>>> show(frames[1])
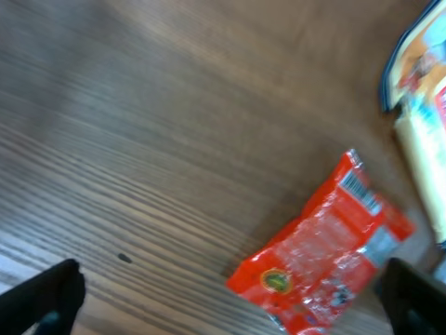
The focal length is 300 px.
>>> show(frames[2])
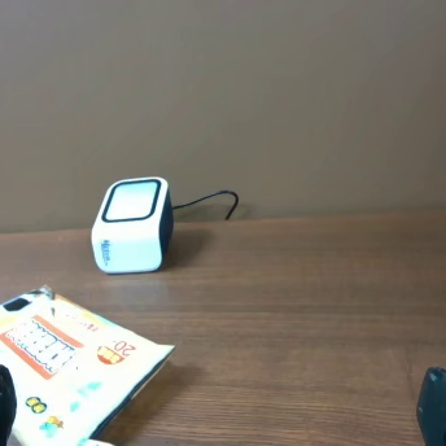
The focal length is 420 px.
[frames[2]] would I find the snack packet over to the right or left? Left
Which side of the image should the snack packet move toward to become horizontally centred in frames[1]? Left
